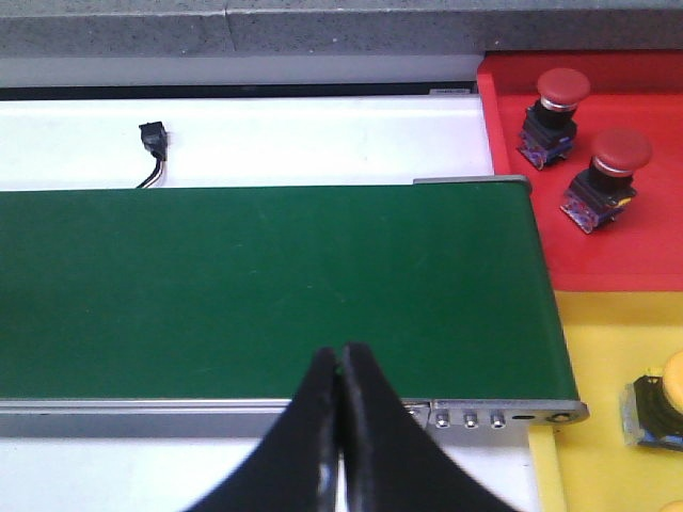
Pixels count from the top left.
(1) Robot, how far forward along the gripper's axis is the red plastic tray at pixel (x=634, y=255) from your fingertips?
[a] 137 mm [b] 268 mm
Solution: [b] 268 mm
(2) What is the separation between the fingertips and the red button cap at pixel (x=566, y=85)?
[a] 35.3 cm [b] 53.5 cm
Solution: [a] 35.3 cm
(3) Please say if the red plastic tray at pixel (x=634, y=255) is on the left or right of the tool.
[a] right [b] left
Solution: [a] right
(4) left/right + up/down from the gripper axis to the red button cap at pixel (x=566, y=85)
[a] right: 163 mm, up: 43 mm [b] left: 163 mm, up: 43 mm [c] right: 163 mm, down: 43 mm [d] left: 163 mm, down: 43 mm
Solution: [a] right: 163 mm, up: 43 mm
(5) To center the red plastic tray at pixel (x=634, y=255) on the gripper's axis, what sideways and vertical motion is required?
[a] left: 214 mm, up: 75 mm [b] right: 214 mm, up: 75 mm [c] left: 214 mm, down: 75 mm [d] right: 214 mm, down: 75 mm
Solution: [d] right: 214 mm, down: 75 mm
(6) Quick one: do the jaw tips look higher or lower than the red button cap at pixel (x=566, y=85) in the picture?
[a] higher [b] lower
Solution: [b] lower
